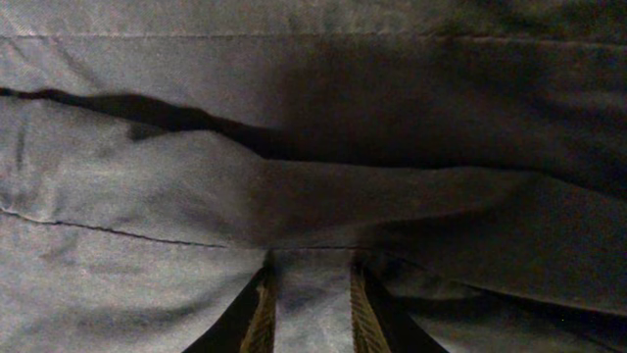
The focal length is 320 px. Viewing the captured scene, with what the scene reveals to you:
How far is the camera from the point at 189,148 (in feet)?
0.253

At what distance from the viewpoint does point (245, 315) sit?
65 millimetres

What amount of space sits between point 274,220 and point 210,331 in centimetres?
3.0

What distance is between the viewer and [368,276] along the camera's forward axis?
0.083 m

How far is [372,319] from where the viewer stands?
6.7 centimetres

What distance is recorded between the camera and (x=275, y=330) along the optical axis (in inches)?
3.93

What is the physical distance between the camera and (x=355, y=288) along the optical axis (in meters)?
0.083

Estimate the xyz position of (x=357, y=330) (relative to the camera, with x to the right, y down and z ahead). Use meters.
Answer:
(0.013, 0.042, 0.085)

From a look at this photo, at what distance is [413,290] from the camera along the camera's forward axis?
87 millimetres

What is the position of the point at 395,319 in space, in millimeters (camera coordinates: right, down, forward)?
(17, 29, 63)

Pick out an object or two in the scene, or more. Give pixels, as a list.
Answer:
- cloth (313, 197)

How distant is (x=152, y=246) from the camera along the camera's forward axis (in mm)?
90
